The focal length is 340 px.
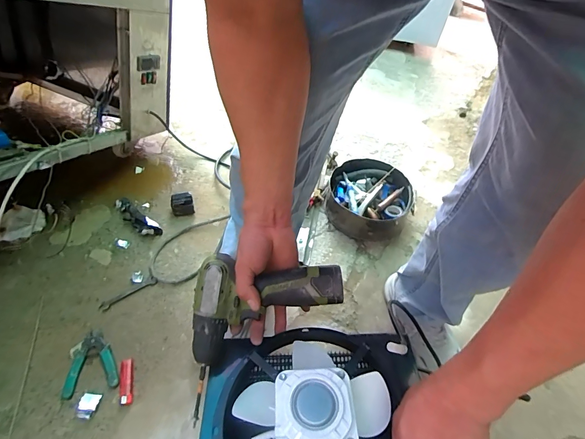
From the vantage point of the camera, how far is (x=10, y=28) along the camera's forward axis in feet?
3.52

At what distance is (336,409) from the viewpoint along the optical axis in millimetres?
347

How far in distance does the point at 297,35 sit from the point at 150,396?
65.0 cm

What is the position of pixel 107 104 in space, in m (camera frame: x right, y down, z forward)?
(-0.514, -0.317, 0.929)

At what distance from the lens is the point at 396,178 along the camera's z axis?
3.238 feet

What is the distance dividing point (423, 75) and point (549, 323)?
1.65 meters

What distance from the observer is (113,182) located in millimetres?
978

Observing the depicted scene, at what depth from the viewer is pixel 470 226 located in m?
0.49

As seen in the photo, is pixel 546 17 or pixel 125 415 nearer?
pixel 546 17

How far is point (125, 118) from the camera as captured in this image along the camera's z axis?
2.987 ft

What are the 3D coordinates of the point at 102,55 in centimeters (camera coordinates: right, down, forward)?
(-61.0, -52.6, 107.9)

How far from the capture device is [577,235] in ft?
0.80

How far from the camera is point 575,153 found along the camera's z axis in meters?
0.35

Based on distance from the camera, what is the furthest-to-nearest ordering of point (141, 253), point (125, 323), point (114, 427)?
point (141, 253), point (125, 323), point (114, 427)

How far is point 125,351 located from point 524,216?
2.373 ft

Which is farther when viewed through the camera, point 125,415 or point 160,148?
point 160,148

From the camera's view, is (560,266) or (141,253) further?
(141,253)

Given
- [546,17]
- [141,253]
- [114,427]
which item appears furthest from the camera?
[141,253]

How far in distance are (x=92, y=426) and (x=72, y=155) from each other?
598 mm

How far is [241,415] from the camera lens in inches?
15.67

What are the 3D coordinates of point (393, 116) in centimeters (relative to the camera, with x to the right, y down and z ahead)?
(41.3, -42.2, 139.3)

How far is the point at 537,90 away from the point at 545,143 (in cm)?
5.6

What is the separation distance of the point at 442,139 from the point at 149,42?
3.318ft
